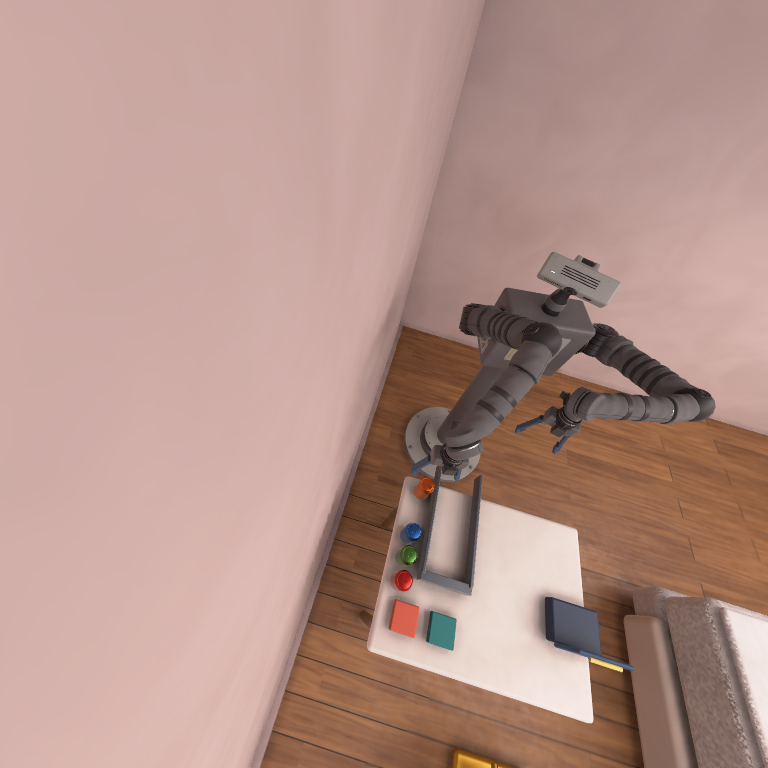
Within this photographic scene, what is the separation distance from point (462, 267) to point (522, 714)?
8.203 ft

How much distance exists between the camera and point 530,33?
4.189 ft

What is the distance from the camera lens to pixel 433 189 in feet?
5.33

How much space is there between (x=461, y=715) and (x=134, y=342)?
6.952 ft

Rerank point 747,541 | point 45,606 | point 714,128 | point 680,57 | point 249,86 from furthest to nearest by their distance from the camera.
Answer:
point 747,541, point 714,128, point 680,57, point 249,86, point 45,606

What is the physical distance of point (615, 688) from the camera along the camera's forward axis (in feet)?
5.24

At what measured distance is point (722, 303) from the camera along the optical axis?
1923mm

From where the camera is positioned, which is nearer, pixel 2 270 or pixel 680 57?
pixel 2 270

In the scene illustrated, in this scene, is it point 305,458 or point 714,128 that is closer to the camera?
point 305,458

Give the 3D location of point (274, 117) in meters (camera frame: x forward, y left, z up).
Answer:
(0.148, 0.052, 0.127)

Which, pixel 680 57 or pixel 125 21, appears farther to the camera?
pixel 680 57

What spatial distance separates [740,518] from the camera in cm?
222.6

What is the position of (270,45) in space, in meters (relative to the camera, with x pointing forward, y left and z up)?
(0.131, 0.048, 0.142)

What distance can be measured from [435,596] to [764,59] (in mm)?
2317

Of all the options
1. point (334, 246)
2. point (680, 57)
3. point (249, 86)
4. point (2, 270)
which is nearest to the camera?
point (2, 270)

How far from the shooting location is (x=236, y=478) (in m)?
0.23

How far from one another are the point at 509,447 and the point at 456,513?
49.87 inches

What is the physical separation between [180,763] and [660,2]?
2.31 m

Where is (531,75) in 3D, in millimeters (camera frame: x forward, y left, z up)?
(1369, -649, 1357)

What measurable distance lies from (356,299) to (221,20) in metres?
0.38

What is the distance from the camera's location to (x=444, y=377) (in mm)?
2527

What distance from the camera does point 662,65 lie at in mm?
1255

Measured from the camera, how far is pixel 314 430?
0.47 meters
